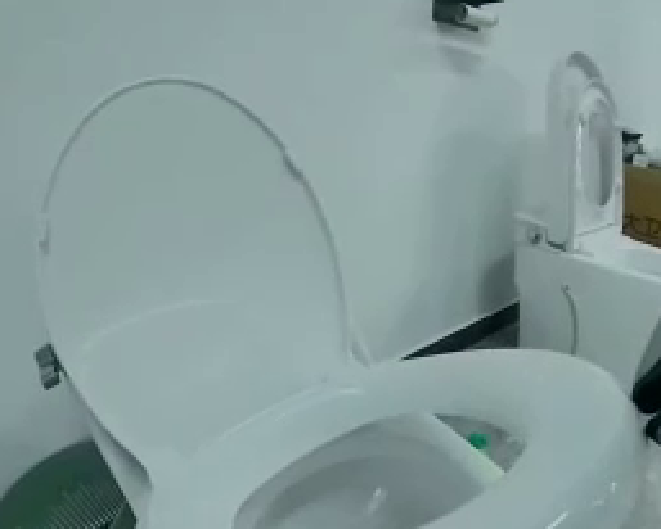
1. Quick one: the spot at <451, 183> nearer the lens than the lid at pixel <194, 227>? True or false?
False.
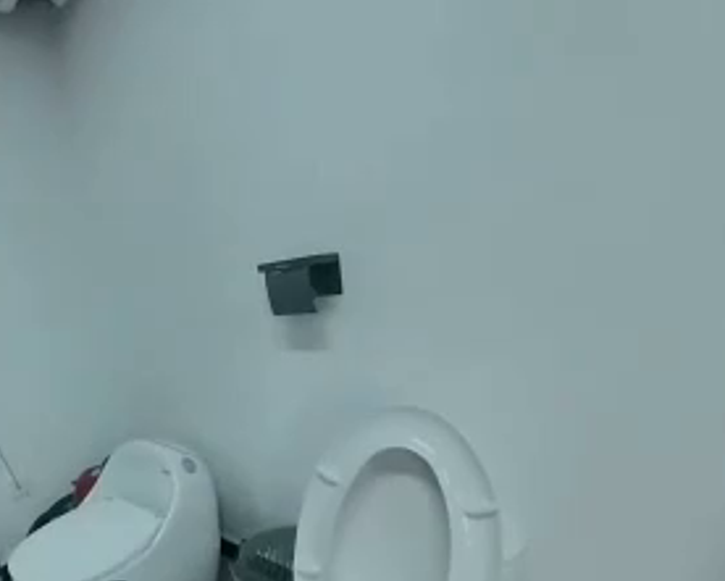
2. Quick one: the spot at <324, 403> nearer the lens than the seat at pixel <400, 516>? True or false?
False.
